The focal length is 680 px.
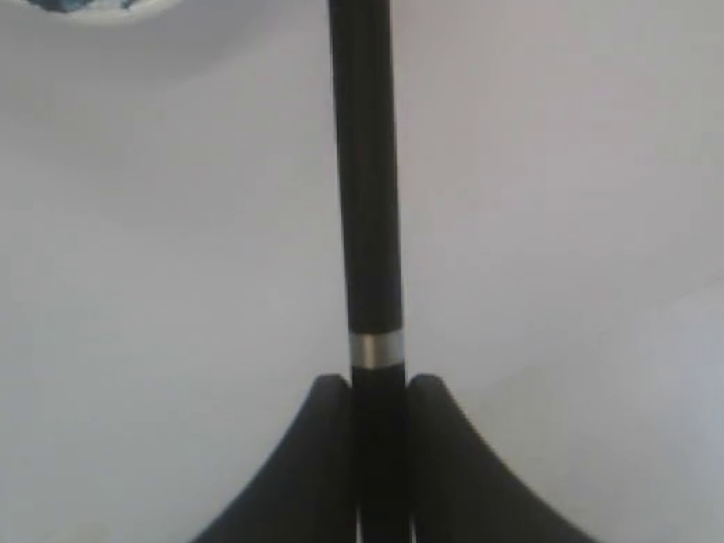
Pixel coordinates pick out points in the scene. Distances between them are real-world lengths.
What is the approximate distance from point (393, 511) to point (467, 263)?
0.397 feet

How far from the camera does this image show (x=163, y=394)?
0.694ft

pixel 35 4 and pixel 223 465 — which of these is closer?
pixel 35 4

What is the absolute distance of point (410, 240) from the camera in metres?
0.214

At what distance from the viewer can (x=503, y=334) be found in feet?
0.770

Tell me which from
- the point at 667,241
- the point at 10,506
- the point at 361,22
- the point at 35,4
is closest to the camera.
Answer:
the point at 361,22

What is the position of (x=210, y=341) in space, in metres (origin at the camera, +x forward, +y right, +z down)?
(0.210, -0.046, 0.021)

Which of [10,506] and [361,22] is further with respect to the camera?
[10,506]

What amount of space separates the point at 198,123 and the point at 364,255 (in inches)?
3.93

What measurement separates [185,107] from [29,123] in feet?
0.128

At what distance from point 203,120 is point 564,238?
12.2 centimetres

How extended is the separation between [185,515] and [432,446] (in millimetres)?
160

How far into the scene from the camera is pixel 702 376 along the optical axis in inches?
10.36

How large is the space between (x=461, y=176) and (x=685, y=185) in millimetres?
82

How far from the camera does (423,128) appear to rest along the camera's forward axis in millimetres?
203

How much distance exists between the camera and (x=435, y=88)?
0.200 metres

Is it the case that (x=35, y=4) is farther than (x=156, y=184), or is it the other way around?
(x=156, y=184)

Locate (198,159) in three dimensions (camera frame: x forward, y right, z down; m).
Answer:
(0.190, -0.045, -0.031)

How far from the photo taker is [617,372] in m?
0.252

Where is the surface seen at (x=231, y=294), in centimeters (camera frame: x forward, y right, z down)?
(20.6, -3.9, 0.7)

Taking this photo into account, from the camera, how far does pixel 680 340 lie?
0.255 metres

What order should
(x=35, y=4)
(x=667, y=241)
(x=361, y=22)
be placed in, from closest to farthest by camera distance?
(x=361, y=22) < (x=35, y=4) < (x=667, y=241)

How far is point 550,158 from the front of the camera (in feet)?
0.710
